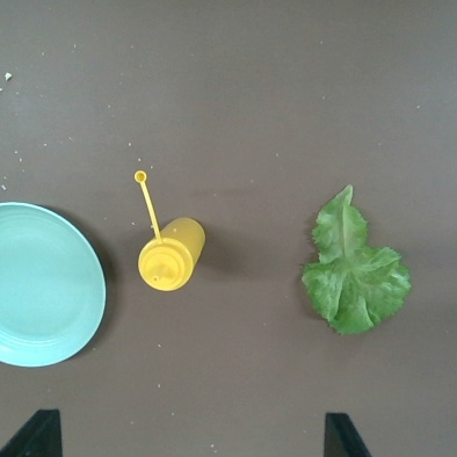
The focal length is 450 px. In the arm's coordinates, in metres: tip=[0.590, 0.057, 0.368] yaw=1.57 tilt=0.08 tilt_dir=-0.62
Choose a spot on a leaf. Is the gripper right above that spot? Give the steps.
Leaf: pixel (358, 285)
Where the gripper would land: (229, 252)
Offset right in the picture ~ 0.151 m
Offset up in the picture ~ -0.038 m
Picture right, in the arm's axes = (cos(yaw), sin(yaw)) = (cos(1.57), sin(1.57)) = (0.001, 1.000)
Picture up, in the arm's axes = (-sin(yaw), cos(yaw)) = (-1.000, 0.001)
Move = offset right * picture right + offset up * picture up = 0.151 * (0.001, 1.000) + (-0.038) * (-1.000, 0.001) = (0.038, 0.151) m
New position = tip + move = (0.590, 0.057) + (0.038, 0.151) = (0.628, 0.208) m
Length of the move = sqrt(0.038**2 + 0.151**2) = 0.156 m
Lined up (within 0.02 m)? 0.156 >= 0.02, so no
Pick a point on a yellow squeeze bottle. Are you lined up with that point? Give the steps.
Yellow squeeze bottle: pixel (168, 258)
Where the gripper would land: (229, 252)
Offset right in the picture ~ -0.045 m
Offset up in the picture ~ 0.022 m
Picture right, in the arm's axes = (cos(yaw), sin(yaw)) = (cos(1.57), sin(1.57)) = (0.001, 1.000)
Picture up, in the arm's axes = (-sin(yaw), cos(yaw)) = (-1.000, 0.001)
Move = offset right * picture right + offset up * picture up = -0.045 * (0.001, 1.000) + 0.022 * (-1.000, 0.001) = (-0.022, -0.045) m
New position = tip + move = (0.590, 0.057) + (-0.022, -0.045) = (0.568, 0.012) m
Length of the move = sqrt((-0.022)**2 + (-0.045)**2) = 0.050 m
Lined up (within 0.02 m)? 0.050 >= 0.02, so no
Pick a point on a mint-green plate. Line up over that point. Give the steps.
Mint-green plate: pixel (21, 281)
Where the gripper would land: (229, 252)
Offset right in the picture ~ -0.251 m
Offset up in the picture ~ -0.033 m
Picture right, in the arm's axes = (cos(yaw), sin(yaw)) = (cos(1.57), sin(1.57)) = (0.001, 1.000)
Picture up, in the arm's axes = (-sin(yaw), cos(yaw)) = (-1.000, 0.001)
Move = offset right * picture right + offset up * picture up = -0.251 * (0.001, 1.000) + (-0.033) * (-1.000, 0.001) = (0.033, -0.251) m
New position = tip + move = (0.590, 0.057) + (0.033, -0.251) = (0.623, -0.194) m
Length of the move = sqrt(0.033**2 + (-0.251)**2) = 0.253 m
Lined up before the move (within 0.02 m)? 0.253 >= 0.02, so no
